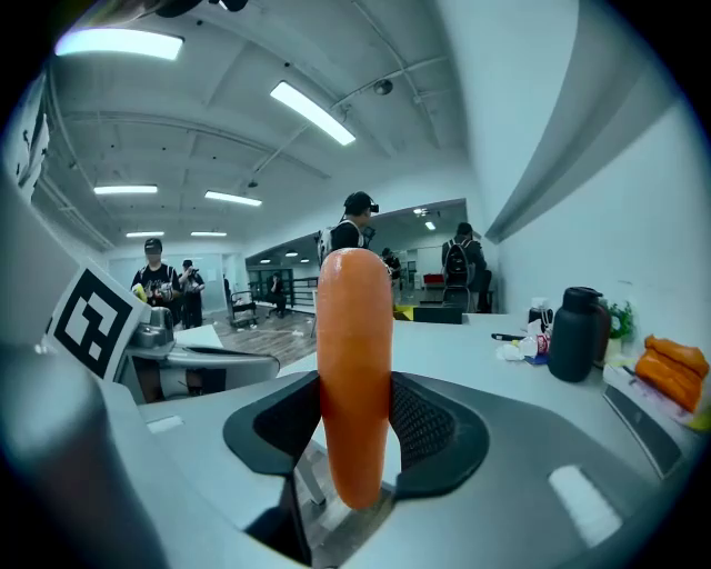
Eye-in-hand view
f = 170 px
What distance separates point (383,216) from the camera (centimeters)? 295.7 centimeters.
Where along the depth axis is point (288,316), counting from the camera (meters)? 4.072 meters.
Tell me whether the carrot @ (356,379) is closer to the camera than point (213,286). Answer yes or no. Yes.
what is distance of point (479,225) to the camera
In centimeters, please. 204.8 centimeters.
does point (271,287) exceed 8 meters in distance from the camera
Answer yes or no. No.
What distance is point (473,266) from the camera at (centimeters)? 146.0 centimeters.
